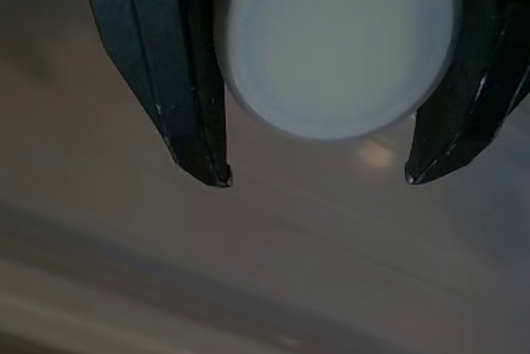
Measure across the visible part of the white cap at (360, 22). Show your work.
Actual size ≈ 3.3 cm
Edge pixels: (216, 22), (459, 22)
Size in the image = 459 − 216 = 243 px
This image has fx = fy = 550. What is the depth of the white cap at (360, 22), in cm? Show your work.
Depth = focal length × actual size ÷ size in the image = 550 × 3.3 ÷ 243 = 7.5 cm
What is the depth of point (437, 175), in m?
0.095
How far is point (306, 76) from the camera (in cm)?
7.9
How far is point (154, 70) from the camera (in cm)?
7.3
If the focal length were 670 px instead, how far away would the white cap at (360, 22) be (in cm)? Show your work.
Depth = focal length × actual size ÷ size in the image = 670 × 3.3 ÷ 243 = 9.1 cm
